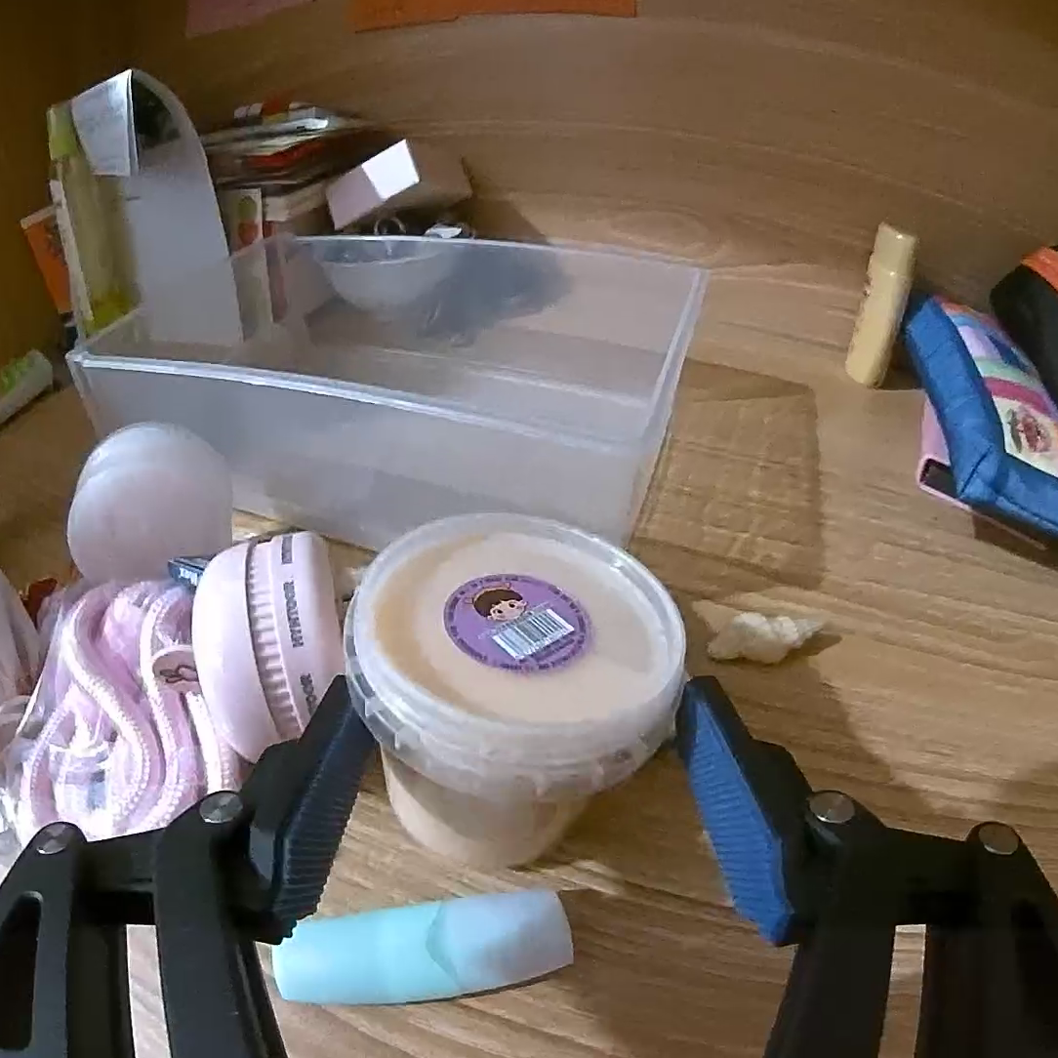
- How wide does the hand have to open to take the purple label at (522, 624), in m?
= 0.028
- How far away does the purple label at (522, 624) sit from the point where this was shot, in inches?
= 4.5
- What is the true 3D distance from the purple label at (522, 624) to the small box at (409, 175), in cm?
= 30.7
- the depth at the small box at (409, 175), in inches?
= 12.0
